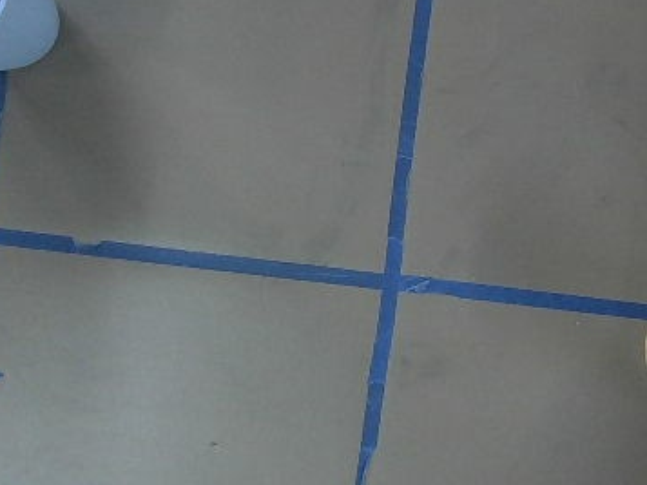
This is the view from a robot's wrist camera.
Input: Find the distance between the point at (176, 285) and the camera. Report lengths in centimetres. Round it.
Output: 52 centimetres
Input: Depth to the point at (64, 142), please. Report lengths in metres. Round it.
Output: 0.52 metres
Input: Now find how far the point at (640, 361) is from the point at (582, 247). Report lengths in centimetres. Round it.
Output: 8 centimetres
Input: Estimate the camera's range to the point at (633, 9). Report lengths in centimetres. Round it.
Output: 50 centimetres
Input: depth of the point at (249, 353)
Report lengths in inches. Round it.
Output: 20 inches
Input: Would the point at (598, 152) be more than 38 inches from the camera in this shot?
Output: no
